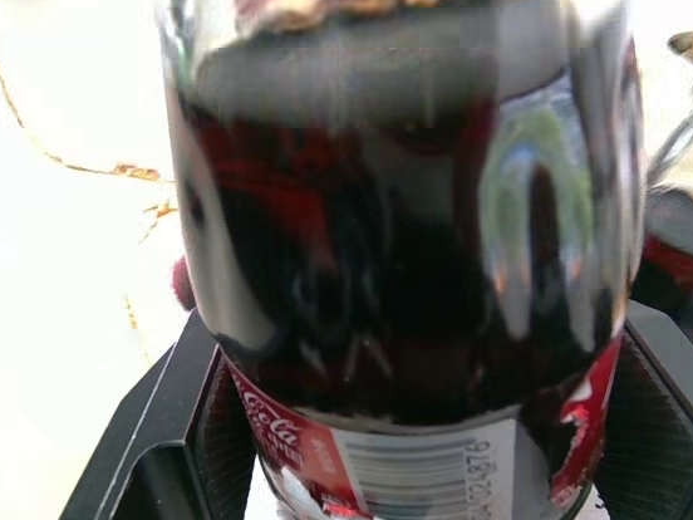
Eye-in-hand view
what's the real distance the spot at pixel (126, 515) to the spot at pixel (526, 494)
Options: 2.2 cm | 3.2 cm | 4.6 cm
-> 4.6 cm
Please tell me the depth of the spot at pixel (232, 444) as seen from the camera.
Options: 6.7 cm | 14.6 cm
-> 6.7 cm
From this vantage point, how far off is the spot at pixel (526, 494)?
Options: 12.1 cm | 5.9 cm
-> 5.9 cm
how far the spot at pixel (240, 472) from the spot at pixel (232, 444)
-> 0.5 cm
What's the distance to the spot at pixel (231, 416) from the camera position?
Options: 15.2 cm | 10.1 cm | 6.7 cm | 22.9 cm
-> 6.7 cm
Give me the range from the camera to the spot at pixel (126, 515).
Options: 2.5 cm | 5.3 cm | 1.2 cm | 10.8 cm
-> 5.3 cm
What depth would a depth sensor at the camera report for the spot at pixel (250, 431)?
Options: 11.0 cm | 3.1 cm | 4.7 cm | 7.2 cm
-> 7.2 cm
